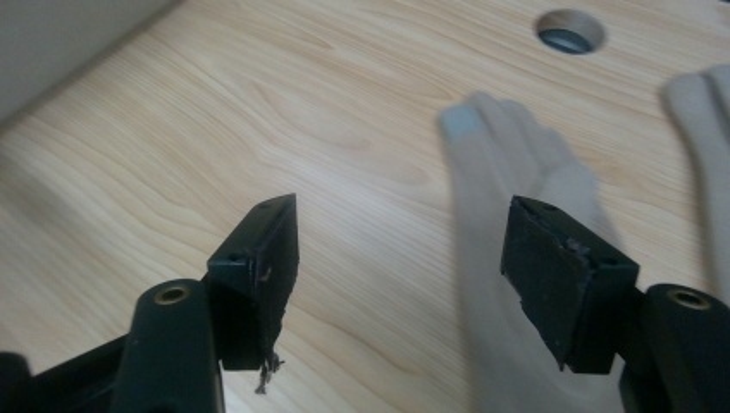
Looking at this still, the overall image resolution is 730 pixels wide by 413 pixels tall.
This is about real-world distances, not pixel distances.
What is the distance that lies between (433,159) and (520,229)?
0.14 metres

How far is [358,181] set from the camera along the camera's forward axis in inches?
8.73

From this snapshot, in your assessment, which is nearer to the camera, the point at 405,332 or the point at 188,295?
the point at 188,295

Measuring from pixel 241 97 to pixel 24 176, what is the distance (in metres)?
0.14

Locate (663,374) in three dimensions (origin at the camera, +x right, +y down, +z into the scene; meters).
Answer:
(0.044, 0.025, 0.054)

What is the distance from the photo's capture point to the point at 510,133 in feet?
0.70

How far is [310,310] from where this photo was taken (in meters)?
0.19

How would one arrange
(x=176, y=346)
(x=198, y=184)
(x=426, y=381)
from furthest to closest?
(x=198, y=184) → (x=426, y=381) → (x=176, y=346)

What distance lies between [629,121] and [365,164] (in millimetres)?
166

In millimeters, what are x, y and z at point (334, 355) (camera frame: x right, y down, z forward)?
(-14, 71, 178)

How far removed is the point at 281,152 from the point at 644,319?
0.674 ft

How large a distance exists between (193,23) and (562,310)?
330 mm

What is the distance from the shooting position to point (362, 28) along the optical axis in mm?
285

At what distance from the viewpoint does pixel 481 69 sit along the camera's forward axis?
25.8 centimetres

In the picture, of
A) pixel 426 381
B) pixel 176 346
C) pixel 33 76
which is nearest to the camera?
pixel 176 346

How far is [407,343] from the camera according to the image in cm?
17.9

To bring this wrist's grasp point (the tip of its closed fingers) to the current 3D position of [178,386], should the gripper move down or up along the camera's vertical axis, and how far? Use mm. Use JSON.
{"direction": "down", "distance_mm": 17}

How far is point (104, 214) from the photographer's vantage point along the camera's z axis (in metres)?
0.22

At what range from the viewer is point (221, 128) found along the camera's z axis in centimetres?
24.6

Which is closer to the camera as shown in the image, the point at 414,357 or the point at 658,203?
the point at 414,357

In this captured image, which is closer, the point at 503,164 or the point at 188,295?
the point at 188,295

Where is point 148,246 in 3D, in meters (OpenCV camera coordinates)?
(-0.121, 0.023, 0.210)

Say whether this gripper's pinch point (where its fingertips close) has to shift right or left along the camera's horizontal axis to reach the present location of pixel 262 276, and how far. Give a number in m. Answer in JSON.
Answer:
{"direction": "left", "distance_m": 0.029}

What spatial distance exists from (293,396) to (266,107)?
178 millimetres

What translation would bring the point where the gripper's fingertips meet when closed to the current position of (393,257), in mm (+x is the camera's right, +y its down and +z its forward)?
(7, 21, 87)

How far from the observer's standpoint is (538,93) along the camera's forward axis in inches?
9.66

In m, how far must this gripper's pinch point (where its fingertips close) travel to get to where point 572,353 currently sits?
0.06
